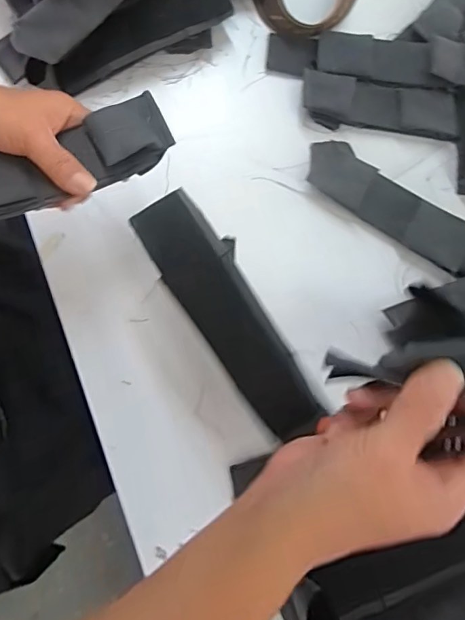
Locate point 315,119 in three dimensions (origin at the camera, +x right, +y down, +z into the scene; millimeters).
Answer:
(83, -186, 439)

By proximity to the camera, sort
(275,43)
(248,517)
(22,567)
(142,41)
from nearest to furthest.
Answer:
1. (248,517)
2. (142,41)
3. (275,43)
4. (22,567)

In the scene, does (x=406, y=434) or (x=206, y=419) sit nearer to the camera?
(x=406, y=434)

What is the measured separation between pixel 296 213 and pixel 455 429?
21.5cm

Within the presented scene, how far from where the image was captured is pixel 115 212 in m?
0.43

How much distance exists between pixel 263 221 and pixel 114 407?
7.84 inches

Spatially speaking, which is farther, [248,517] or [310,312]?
[310,312]

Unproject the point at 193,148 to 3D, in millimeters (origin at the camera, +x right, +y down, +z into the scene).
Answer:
(-37, -157, 437)

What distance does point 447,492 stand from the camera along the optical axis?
28.3 centimetres

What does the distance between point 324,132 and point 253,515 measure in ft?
1.04

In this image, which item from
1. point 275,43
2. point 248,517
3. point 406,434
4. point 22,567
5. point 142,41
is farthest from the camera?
point 22,567

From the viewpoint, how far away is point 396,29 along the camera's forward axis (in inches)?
17.44

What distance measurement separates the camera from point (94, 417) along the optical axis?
0.44 metres

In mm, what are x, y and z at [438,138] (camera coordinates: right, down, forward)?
(202, -169, 451)

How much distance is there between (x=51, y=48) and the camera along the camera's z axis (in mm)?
349

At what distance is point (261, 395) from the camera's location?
37.0cm

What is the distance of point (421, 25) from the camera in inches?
17.07

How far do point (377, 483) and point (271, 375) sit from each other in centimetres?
11.0

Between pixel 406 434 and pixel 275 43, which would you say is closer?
pixel 406 434

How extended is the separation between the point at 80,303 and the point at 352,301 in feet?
0.77

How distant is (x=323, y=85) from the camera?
0.42 meters

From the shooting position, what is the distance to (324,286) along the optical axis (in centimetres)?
44.7

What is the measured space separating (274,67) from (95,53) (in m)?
0.18
